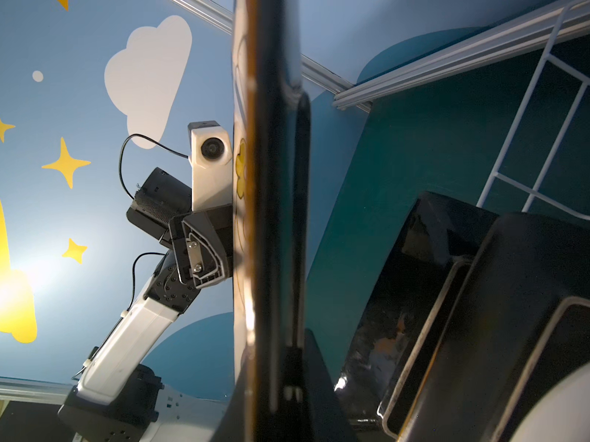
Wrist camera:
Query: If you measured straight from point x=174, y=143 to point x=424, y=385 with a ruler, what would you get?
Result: 675 mm.
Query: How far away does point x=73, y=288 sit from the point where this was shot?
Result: 636 mm.
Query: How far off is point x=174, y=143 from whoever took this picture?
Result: 626 mm.
